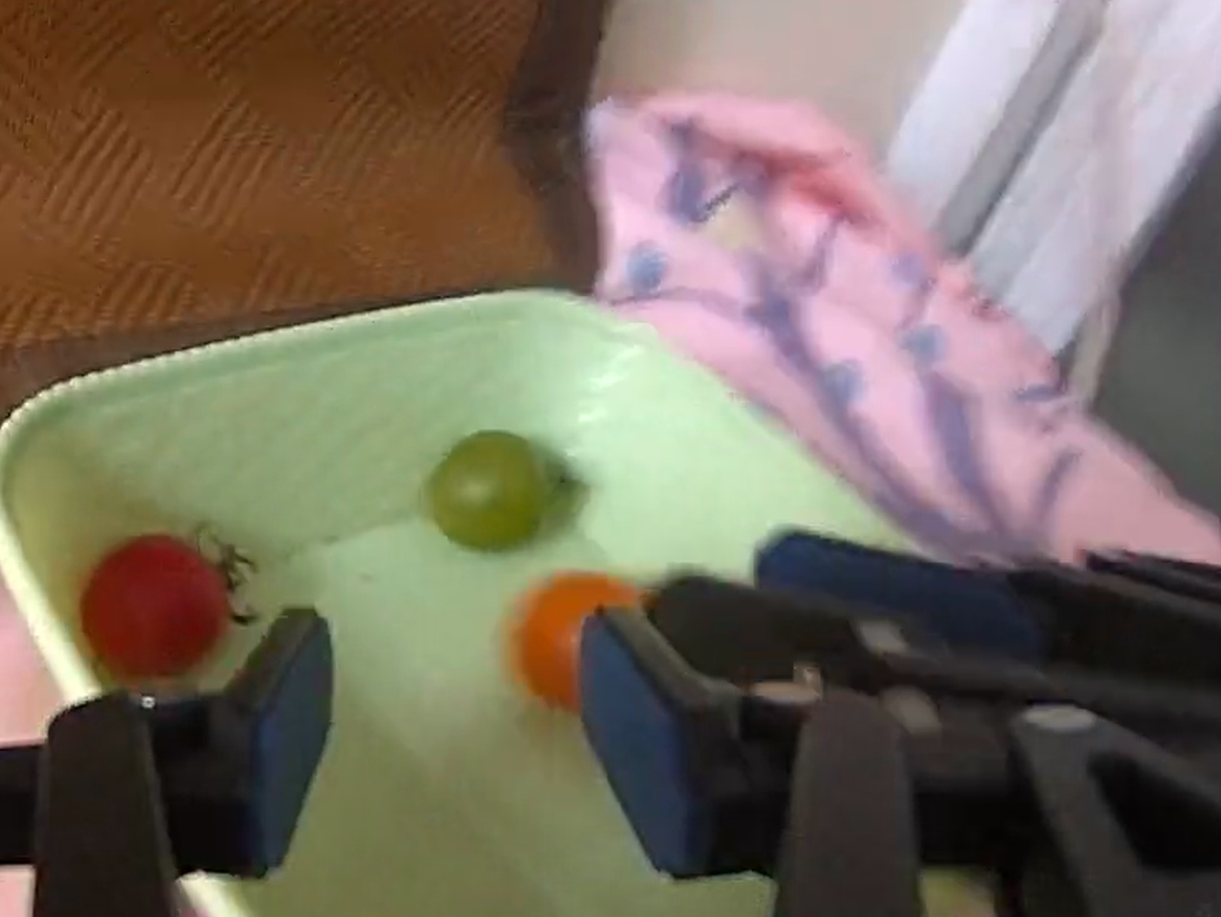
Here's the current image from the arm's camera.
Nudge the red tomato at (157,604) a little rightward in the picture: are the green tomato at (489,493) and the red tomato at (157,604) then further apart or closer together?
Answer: closer together
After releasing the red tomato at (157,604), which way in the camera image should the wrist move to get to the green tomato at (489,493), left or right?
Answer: right
